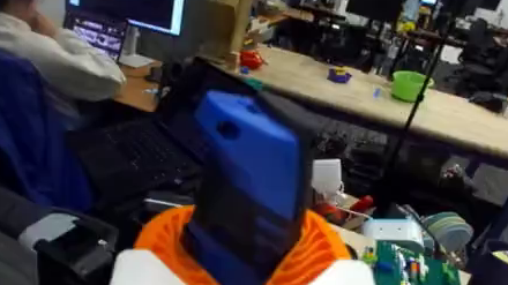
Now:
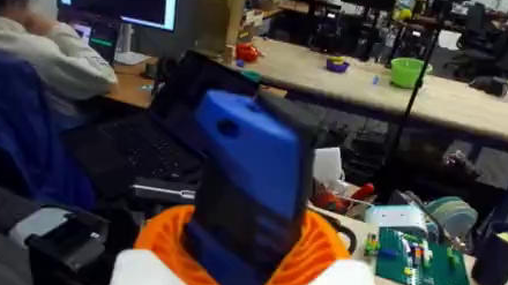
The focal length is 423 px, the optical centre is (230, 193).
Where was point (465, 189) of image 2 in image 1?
[462, 204]
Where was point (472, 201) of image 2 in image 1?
[468, 217]
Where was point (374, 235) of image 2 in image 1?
[371, 249]
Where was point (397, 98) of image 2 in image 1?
[398, 111]
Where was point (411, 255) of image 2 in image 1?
[407, 269]
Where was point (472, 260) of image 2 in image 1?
[467, 276]
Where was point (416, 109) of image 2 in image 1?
[416, 122]
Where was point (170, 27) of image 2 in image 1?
[176, 31]
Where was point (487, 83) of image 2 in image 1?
[487, 99]
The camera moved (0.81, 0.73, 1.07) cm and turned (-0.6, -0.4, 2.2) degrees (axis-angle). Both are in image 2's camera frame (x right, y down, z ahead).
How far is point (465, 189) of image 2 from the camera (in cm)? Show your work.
Same point in image 1: (462, 204)
Lens distortion: small
With the camera's turn undone = (462, 204) rotated by (0.6, 0.4, -2.2) degrees = (466, 191)
Parallax in y = 191 − 189 = 2 px, too small to triangulate
Estimated depth ≈ 209.9 cm
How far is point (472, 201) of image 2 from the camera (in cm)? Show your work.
Same point in image 1: (468, 217)
Lens distortion: small
With the camera's turn undone = (468, 217) rotated by (0.6, 0.4, -2.2) degrees = (472, 203)
Parallax in y = 203 − 201 = 2 px, too small to triangulate
Estimated depth ≈ 212.1 cm
